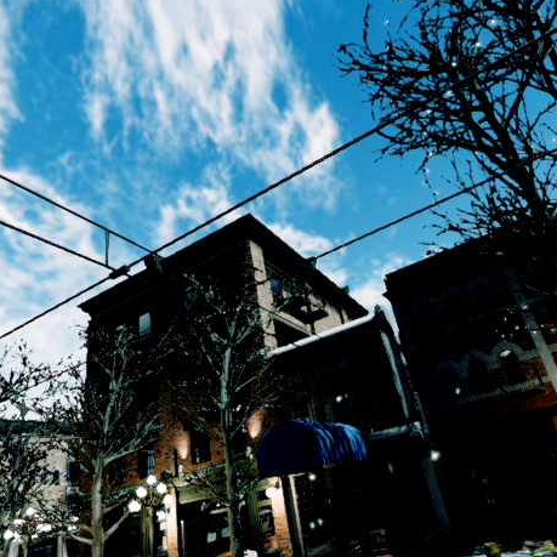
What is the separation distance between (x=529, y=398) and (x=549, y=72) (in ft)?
30.2

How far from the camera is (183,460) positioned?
1575cm

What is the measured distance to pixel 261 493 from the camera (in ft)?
90.4

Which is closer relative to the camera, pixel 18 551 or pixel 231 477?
pixel 231 477

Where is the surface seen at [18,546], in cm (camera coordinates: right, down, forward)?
(-1954, 2056, 2949)

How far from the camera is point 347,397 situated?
13.3 meters

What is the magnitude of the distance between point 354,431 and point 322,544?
4039mm

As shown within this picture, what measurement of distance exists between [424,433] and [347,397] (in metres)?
2.90

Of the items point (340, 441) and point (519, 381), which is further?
point (519, 381)

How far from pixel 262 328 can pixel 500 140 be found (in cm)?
1038

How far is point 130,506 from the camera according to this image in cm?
1032

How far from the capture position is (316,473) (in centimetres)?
1279

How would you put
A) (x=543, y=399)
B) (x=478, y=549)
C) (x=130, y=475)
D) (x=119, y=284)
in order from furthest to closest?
(x=119, y=284) → (x=130, y=475) → (x=543, y=399) → (x=478, y=549)

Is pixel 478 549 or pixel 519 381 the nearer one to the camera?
pixel 478 549

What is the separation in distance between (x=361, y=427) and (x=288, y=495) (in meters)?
3.58

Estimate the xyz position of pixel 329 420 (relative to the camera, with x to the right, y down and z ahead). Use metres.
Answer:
(1.87, 5.18, 13.37)

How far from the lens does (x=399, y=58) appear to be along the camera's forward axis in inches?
462

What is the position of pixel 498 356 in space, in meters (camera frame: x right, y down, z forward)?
(7.27, 2.62, 11.98)

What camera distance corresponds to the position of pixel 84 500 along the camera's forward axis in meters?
17.5

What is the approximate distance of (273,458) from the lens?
966cm

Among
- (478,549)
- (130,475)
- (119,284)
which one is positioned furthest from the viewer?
(119,284)

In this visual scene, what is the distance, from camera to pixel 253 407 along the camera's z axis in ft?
37.1

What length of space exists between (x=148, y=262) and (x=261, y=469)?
43.3 ft
